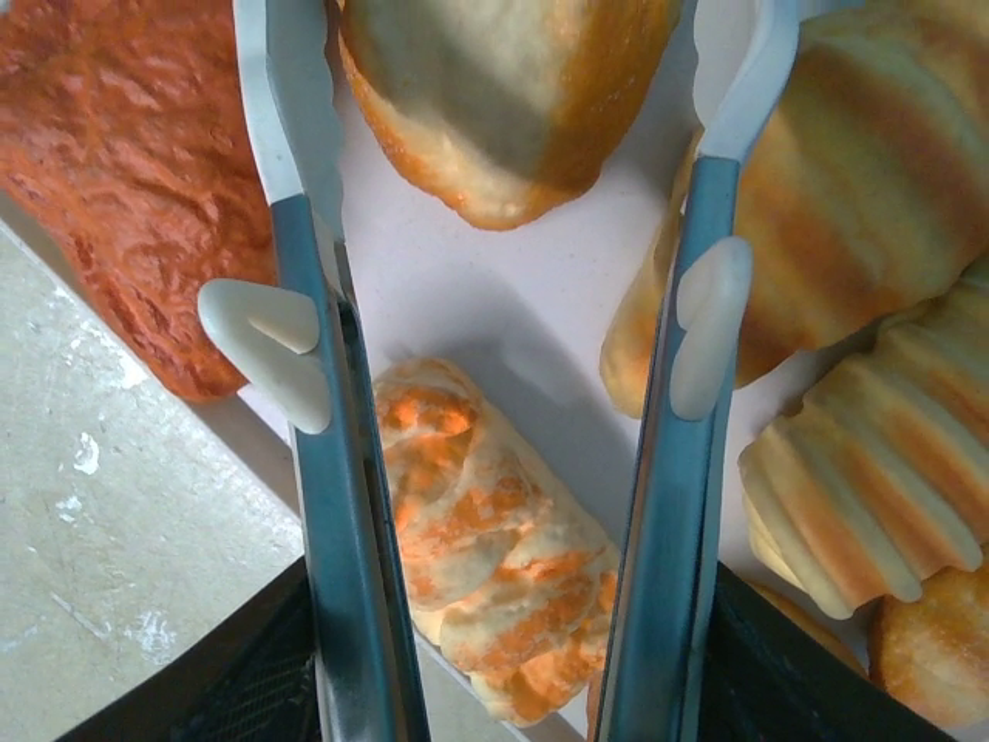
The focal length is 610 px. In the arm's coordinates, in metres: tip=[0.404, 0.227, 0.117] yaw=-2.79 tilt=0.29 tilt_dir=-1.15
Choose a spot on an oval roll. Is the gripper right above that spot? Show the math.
Oval roll: at (495, 93)
Going straight down, the gripper lands at: (510, 436)
Error right in the picture ≈ -0.002 m
Error up in the picture ≈ 0.083 m
Picture right, in the arm's axes = (cos(yaw), sin(yaw)) = (cos(-2.79), sin(-2.79)) = (-0.939, -0.344)
Picture up, in the arm's axes = (-sin(yaw), cos(yaw)) = (0.344, -0.939)
Move = error right * picture right + error up * picture up = -0.002 * (-0.939, -0.344) + 0.083 * (0.344, -0.939) = (0.030, -0.077) m
Goal = tip + move = (0.404, 0.227) + (0.030, -0.077) = (0.434, 0.150) m
Distance to move = sqrt(0.030^2 + (-0.077)^2) = 0.083 m
Lined up (within 0.02 m)? 0.083 >= 0.02, so no
